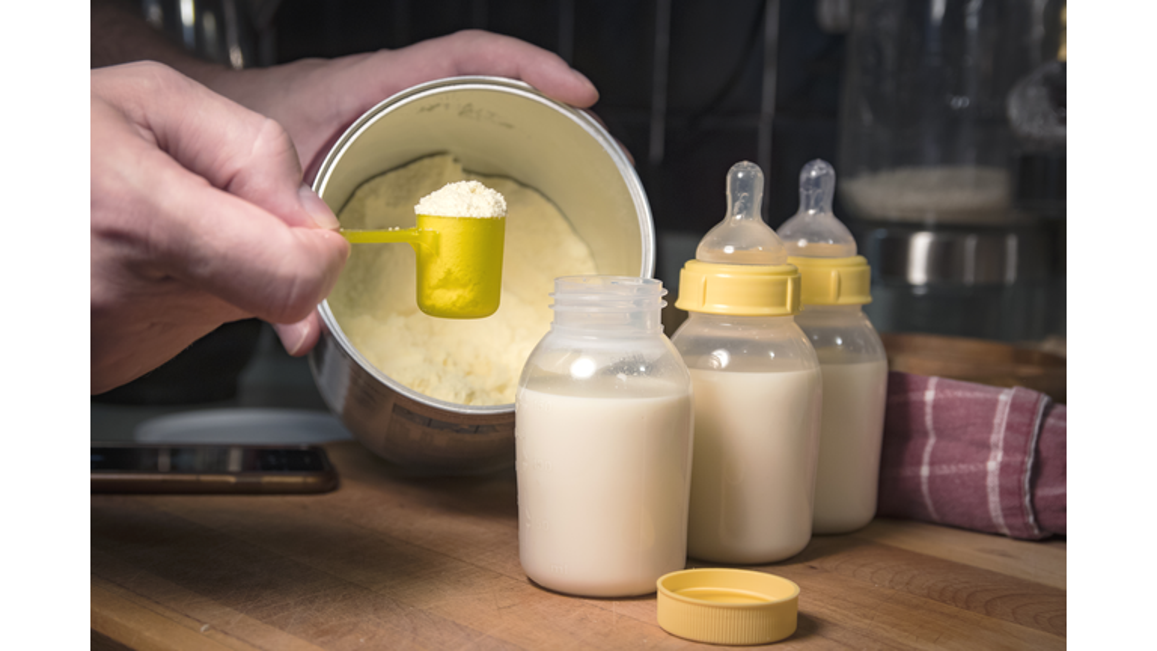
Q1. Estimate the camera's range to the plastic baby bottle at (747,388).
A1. 20.2 in

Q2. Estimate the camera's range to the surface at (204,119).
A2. 17.9 in

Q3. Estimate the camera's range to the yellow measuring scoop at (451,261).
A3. 19.3 in

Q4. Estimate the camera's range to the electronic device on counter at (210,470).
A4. 23.8 in

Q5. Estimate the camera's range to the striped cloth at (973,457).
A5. 22.8 in

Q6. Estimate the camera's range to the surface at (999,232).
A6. 30.1 in

